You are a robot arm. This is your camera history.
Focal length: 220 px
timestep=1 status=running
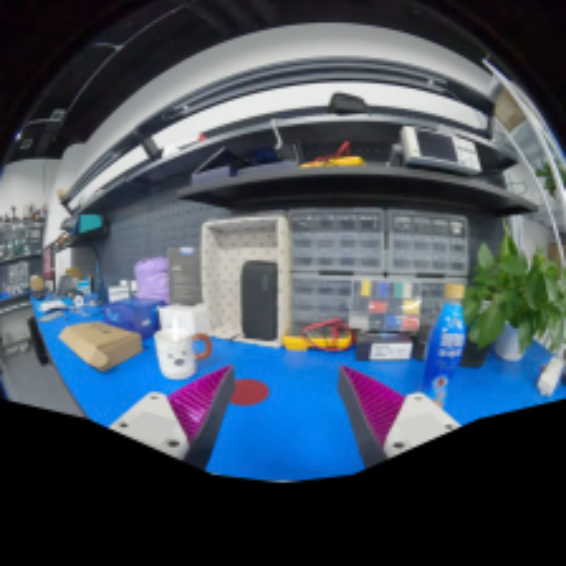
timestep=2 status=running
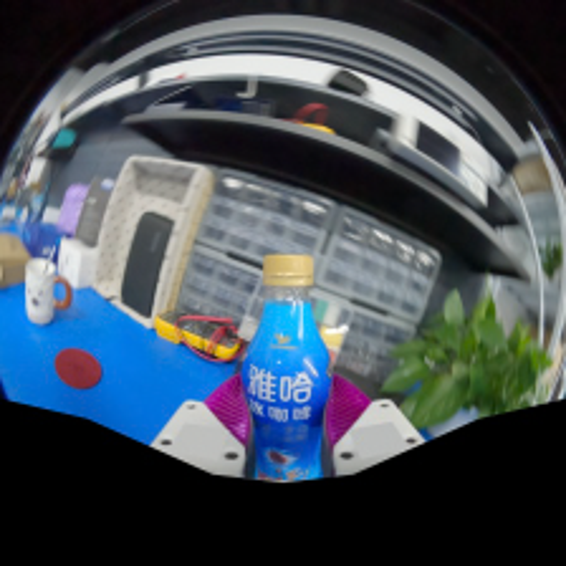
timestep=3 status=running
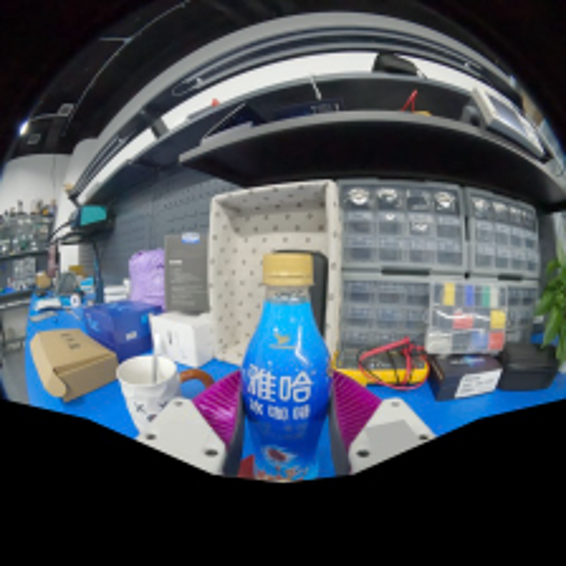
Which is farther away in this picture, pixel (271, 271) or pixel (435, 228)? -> Pixel (435, 228).
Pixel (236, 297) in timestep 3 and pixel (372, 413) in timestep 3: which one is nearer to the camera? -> Pixel (372, 413) in timestep 3.
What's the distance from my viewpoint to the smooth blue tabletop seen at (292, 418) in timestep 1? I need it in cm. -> 29.4 centimetres.
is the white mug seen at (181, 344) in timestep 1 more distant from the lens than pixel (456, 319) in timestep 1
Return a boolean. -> True
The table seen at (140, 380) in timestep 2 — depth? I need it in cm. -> 24.4 centimetres.
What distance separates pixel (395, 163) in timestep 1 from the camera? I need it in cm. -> 45.5 centimetres.
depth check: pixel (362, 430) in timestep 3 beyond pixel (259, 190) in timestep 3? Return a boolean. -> False
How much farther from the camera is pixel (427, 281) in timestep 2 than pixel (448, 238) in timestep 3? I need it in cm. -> 10.2 centimetres.
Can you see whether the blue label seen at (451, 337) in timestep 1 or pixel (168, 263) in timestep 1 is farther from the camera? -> Pixel (168, 263) in timestep 1.
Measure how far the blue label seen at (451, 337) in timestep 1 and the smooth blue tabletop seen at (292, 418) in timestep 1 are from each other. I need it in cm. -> 25.9 centimetres.
